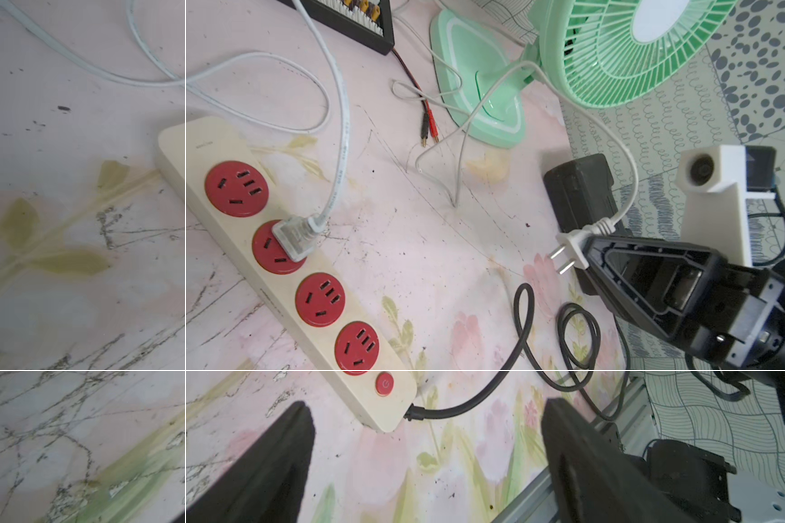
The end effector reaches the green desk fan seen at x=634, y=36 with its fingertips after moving 21.7 cm right, 12.6 cm up and 31.5 cm forward.
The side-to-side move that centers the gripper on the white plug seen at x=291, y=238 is 9.1 cm left.
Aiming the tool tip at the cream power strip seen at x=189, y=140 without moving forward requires 15.3 cm left and 5.6 cm up.
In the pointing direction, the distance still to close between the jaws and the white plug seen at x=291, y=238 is 12.0 cm.
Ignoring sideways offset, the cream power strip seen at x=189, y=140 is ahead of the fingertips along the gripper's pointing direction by 14.0 cm.
